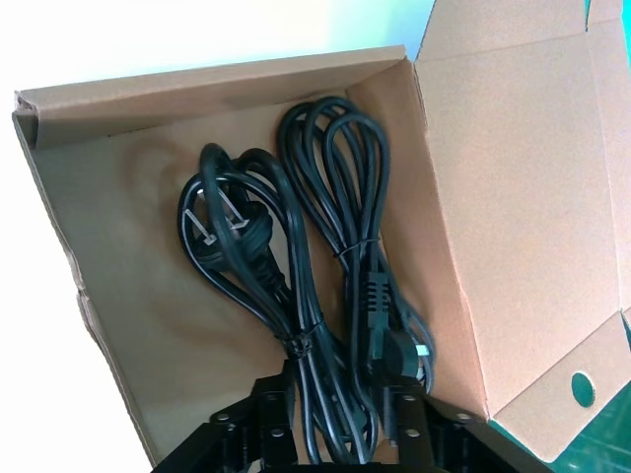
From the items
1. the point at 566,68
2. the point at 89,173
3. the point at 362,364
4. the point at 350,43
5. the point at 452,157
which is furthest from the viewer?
the point at 566,68

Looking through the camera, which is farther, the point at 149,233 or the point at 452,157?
the point at 452,157

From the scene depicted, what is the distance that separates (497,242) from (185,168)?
7.55 inches

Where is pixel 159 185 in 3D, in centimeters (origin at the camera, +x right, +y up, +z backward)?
(-7.6, 2.5, -18.6)

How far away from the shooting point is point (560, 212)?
279 mm

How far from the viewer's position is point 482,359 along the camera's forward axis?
9.44 inches

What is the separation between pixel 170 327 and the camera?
0.617 feet

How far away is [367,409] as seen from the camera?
0.18m

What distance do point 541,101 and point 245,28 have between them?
0.20 metres

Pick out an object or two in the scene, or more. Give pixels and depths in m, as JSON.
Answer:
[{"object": "full box", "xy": [118, 247], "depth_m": 0.177}]

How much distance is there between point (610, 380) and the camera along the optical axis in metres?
0.30

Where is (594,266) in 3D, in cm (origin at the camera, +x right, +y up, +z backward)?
(21.9, -2.2, -30.2)

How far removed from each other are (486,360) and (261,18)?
0.24 metres

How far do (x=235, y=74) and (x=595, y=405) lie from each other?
0.34 metres

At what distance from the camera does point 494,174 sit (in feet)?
0.80

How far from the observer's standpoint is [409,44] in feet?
0.94

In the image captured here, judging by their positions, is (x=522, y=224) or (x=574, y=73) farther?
(x=574, y=73)

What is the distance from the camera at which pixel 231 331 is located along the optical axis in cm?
20.3
